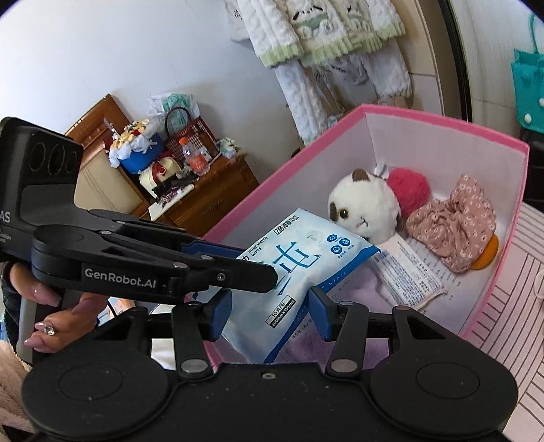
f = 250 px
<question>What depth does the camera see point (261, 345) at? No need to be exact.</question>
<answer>13 cm</answer>
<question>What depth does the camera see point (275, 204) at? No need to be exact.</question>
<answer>25 cm</answer>
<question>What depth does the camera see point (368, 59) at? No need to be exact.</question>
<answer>79 cm</answer>
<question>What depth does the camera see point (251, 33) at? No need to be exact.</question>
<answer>57 cm</answer>
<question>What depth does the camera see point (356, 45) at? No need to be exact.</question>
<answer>62 cm</answer>
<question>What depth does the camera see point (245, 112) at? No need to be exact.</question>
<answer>126 cm</answer>
